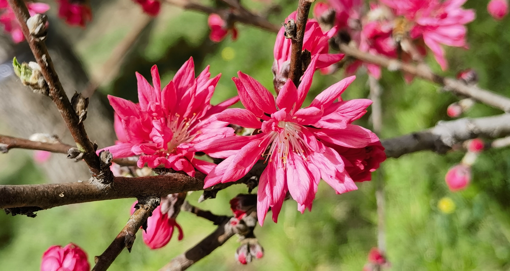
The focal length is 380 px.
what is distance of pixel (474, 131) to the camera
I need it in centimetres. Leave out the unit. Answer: 13.2
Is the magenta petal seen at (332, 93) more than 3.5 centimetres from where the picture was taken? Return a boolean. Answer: True
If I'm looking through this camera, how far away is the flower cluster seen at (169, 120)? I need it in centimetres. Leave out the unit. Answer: 10.4
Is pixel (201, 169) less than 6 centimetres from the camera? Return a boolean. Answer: False
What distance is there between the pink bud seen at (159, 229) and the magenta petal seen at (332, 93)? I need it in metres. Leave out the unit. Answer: 0.061
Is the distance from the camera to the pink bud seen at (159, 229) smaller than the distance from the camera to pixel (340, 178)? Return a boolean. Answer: False
